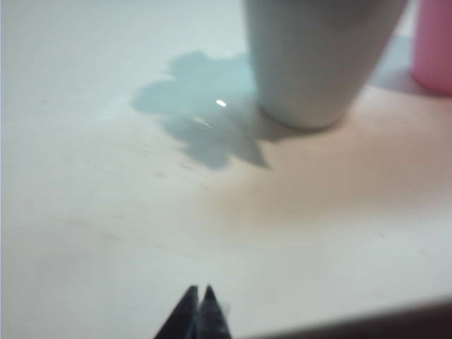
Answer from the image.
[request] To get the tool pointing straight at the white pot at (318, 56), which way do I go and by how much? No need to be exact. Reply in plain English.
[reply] The gripper is lined up with the white pot at (318, 56) once it moves 3in to the right and 2in up.
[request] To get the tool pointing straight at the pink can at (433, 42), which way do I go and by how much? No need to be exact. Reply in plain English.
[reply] The gripper is lined up with the pink can at (433, 42) once it moves 8in to the right and 1in up.
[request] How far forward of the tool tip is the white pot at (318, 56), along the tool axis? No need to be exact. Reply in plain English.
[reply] Looking down the gripper's axis, the fingertips are behind the white pot at (318, 56) by 7in.
